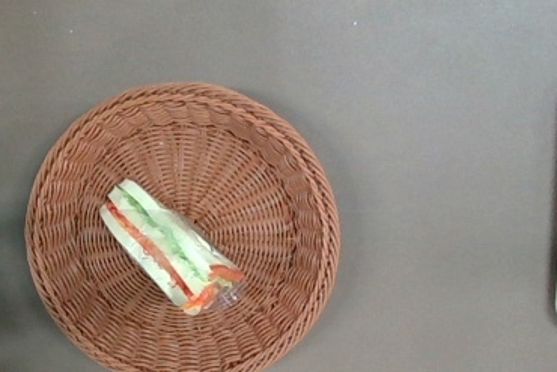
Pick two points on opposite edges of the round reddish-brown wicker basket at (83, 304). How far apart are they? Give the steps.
Real span ≈ 29.1 cm
Opposite edges: (26, 234), (339, 234)
Apparent span = 339 − 26 = 313 px
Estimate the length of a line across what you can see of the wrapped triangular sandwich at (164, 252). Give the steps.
Real span ≈ 5.9 cm
Opposite edges: (146, 273), (190, 225)
Apparent span = √((190 − 146)² + (273 − 225)²) = 65 px
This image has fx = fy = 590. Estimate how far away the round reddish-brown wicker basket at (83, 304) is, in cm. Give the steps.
Depth = focal length × real span / apparent span = 590 × 29.1 / 313 = 54.9 cm
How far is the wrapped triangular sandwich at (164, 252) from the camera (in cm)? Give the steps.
Depth = focal length × real span / apparent span = 590 × 5.9 / 65 = 53.6 cm
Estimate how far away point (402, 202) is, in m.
0.577
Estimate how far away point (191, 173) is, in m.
0.566
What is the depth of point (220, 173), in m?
0.563
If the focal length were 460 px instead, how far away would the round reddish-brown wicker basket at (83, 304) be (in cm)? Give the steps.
Depth = focal length × real span / apparent span = 460 × 29.1 / 313 = 42.8 cm
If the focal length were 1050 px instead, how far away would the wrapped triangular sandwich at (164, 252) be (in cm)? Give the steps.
Depth = focal length × real span / apparent span = 1050 × 5.9 / 65 = 95.3 cm
